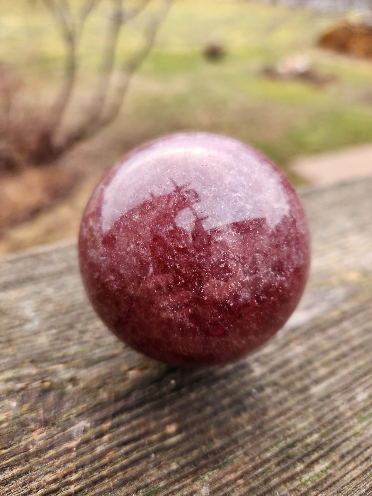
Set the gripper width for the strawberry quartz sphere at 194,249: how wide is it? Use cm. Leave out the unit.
6.0
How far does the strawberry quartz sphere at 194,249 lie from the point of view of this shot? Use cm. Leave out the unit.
14.7
